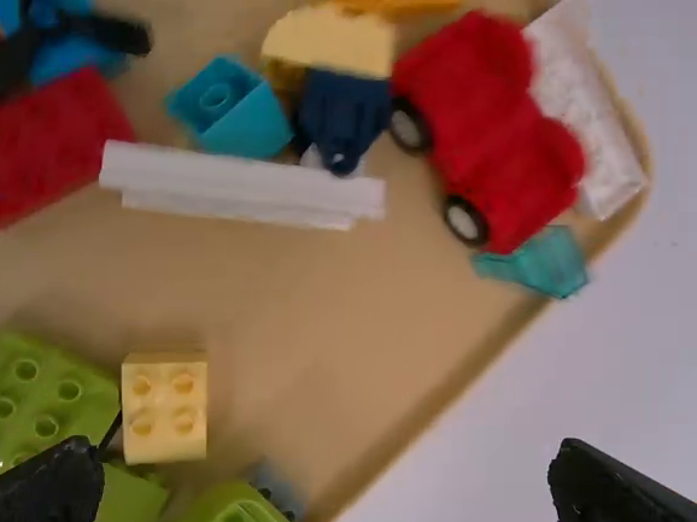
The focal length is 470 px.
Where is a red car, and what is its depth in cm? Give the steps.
Position in the image: (510, 163)
Edge pixels: (429, 39), (545, 225)
Apparent size = √((545 - 429)² + (225 - 39)²) = 219 px
True size ≈ 9.5 cm
Depth = focal length × true size / apparent size = 470 × 9.5 / 219 = 20.4 cm
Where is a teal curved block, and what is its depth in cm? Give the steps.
Position in the image: (229, 109)
Edge pixels: (197, 75), (271, 156)
Apparent size = √((271 - 197)² + (156 - 75)²) = 110 px
True size ≈ 4.1 cm
Depth = focal length × true size / apparent size = 470 × 4.1 / 110 = 17.5 cm
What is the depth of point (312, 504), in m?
0.229
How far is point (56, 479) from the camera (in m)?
0.080
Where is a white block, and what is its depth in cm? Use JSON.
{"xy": [569, 91], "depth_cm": 21.6}
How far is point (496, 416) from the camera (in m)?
0.246
